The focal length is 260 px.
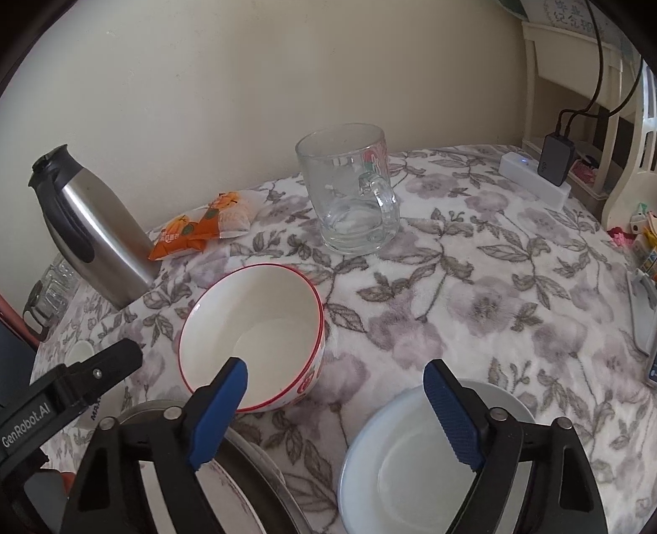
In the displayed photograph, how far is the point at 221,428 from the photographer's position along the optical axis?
0.073 metres

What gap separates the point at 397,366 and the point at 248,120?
42.3 centimetres

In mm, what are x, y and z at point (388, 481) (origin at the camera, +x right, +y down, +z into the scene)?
(36, 129, 112)

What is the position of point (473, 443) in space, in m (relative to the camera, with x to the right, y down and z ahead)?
(0.044, 0.052, 0.055)

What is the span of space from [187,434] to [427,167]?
16.06 inches

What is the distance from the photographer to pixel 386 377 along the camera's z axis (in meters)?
0.176

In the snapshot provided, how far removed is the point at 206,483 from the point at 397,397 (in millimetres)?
151

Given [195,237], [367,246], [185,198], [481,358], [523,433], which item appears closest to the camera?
[523,433]

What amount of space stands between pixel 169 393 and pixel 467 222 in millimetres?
373

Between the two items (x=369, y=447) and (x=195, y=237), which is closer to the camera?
(x=369, y=447)

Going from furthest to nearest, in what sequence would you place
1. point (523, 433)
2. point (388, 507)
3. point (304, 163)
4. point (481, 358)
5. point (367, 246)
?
1. point (367, 246)
2. point (304, 163)
3. point (481, 358)
4. point (388, 507)
5. point (523, 433)

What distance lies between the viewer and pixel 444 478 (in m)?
0.114

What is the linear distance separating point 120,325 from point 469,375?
0.429 meters

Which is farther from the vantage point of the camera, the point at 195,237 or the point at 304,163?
the point at 195,237

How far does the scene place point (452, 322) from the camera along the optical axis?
190 mm

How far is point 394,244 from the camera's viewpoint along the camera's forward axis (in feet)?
0.851

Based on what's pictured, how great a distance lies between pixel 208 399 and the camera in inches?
2.88

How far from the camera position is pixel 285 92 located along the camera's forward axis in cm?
34.8

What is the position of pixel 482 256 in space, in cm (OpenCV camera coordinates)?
(15.2, -1.3, 22.4)

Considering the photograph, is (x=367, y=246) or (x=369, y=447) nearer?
(x=369, y=447)

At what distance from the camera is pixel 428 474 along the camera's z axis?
117mm

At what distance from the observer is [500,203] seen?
270 millimetres

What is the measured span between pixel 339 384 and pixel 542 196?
359 millimetres
